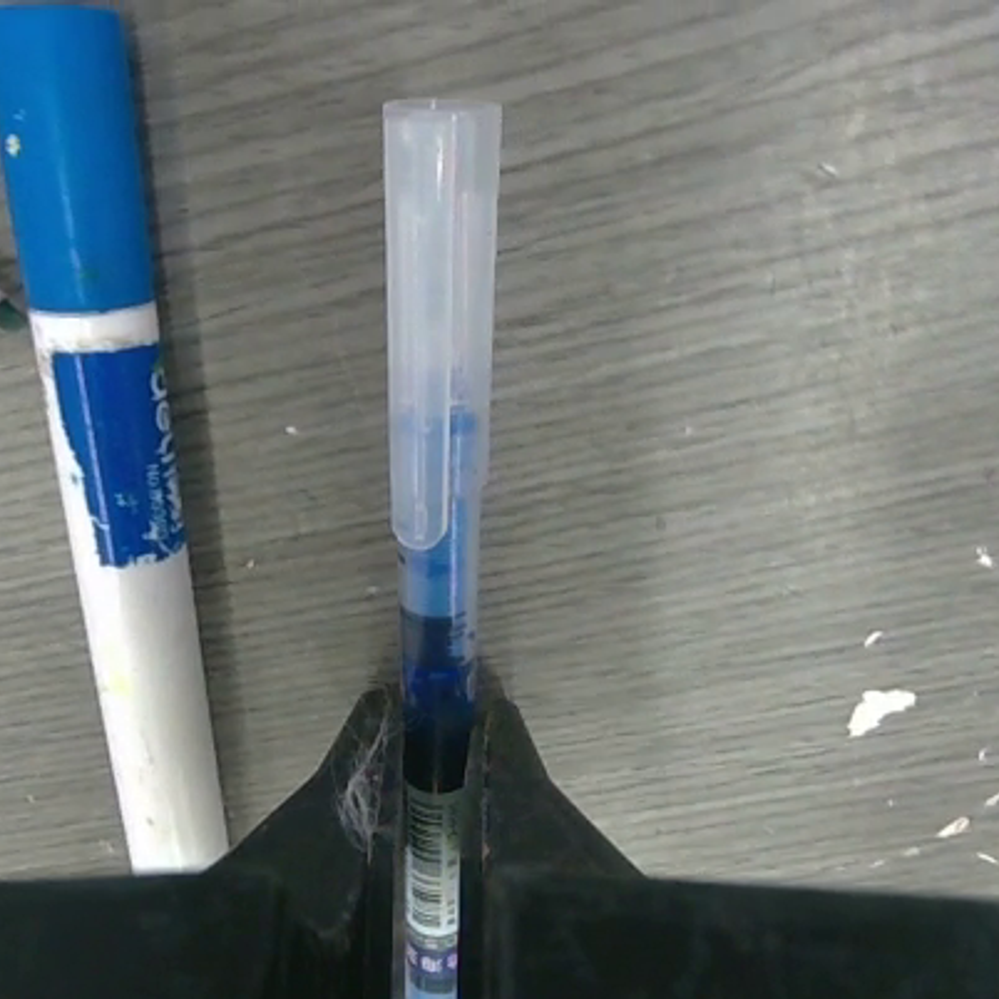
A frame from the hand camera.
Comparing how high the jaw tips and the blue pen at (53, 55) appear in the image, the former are lower.
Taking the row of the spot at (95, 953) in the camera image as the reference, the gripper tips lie above it.
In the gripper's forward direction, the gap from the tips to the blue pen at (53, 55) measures 2.6 cm.
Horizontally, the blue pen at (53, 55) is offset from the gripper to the left.
